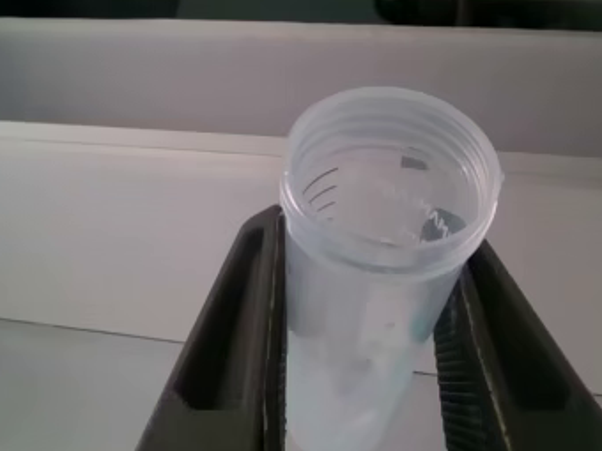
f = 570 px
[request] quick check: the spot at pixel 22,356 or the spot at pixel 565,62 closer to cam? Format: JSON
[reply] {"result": "spot at pixel 565,62"}
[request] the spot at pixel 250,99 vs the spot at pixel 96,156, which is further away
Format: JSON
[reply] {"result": "spot at pixel 250,99"}
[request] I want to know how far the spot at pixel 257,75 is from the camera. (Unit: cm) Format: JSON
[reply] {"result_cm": 105.9}
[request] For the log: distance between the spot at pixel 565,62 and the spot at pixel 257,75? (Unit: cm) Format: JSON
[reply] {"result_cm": 52.3}
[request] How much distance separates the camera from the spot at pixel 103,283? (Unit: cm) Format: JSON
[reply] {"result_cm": 108.1}
